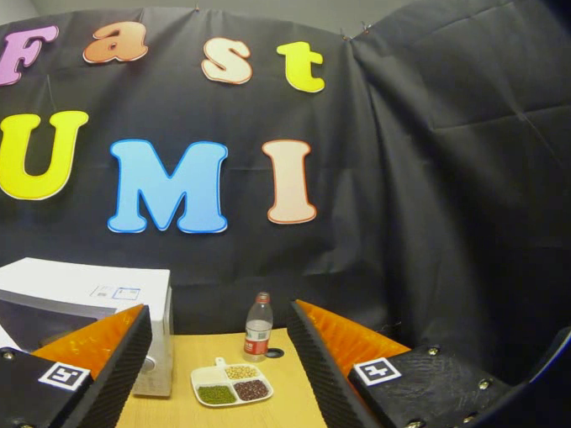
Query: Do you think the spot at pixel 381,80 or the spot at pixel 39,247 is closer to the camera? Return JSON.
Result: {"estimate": "spot at pixel 39,247"}
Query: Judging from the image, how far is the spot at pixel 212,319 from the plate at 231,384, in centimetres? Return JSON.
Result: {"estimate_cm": 33.9}
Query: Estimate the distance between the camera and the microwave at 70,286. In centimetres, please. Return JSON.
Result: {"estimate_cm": 37.8}
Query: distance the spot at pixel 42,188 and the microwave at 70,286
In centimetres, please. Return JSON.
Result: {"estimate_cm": 41.5}
